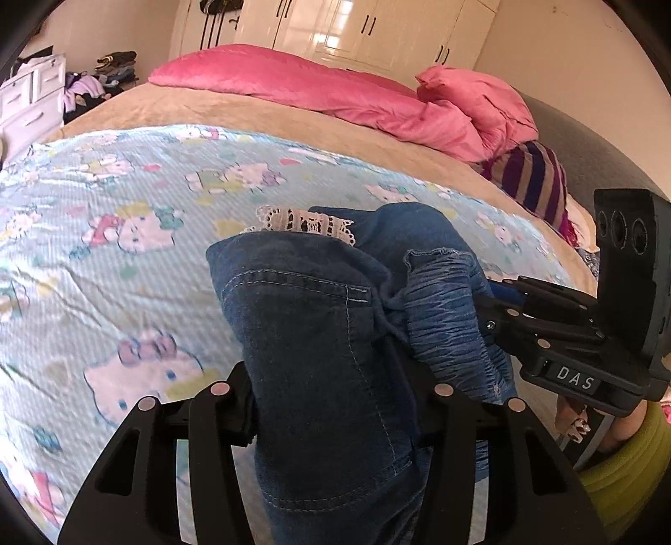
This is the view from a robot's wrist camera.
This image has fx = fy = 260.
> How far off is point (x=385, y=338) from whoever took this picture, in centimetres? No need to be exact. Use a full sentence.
In this image, the depth of point (x=385, y=338) is roughly 11 centimetres.
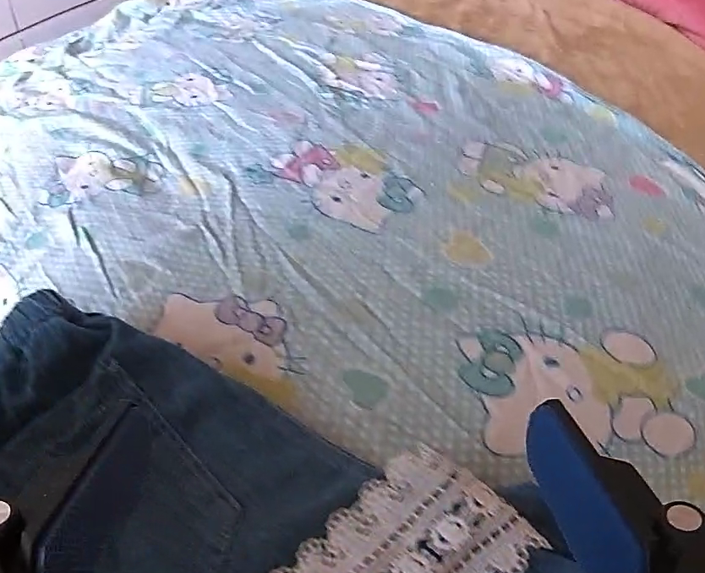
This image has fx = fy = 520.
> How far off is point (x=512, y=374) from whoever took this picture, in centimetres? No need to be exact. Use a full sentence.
In this image, the depth of point (x=512, y=374) is roughly 27 centimetres.
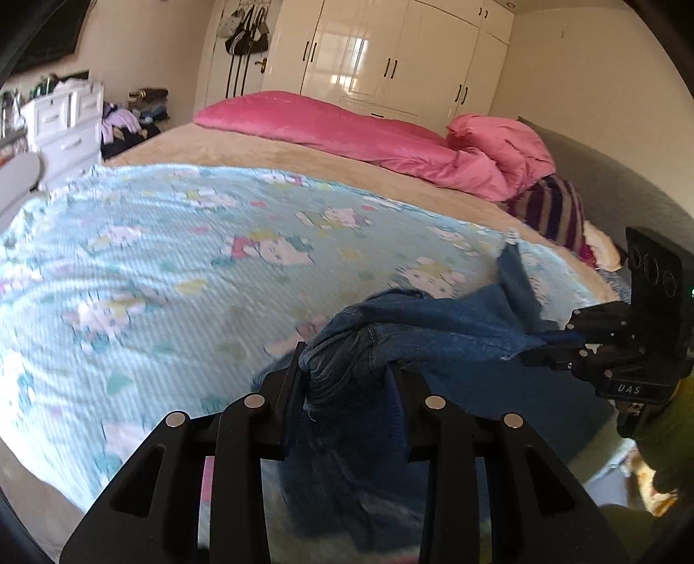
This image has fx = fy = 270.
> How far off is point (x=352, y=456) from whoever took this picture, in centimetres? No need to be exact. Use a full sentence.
In this image, the depth of point (x=352, y=456) is roughly 14 centimetres.
